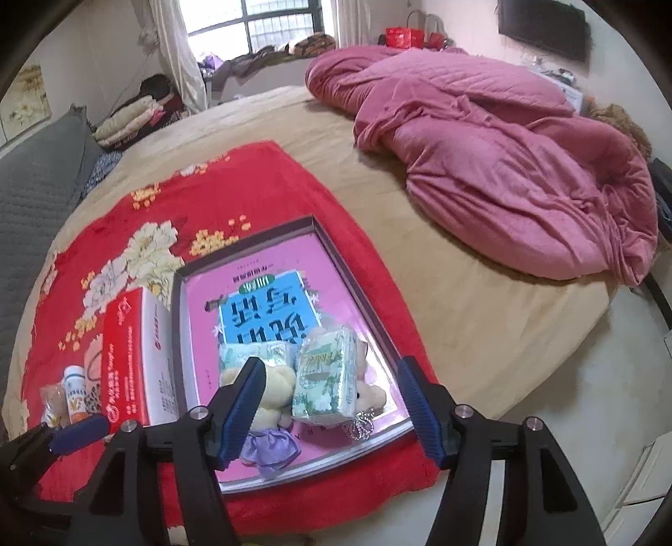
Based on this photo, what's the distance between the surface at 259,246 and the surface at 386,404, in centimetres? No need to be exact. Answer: 27 cm
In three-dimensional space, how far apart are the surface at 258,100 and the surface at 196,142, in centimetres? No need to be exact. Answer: 62 cm
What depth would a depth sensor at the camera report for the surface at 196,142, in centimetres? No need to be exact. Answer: 80 cm
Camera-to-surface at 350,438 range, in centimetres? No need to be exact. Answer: 20 cm
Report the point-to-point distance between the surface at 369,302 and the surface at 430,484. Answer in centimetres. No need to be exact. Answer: 22 cm
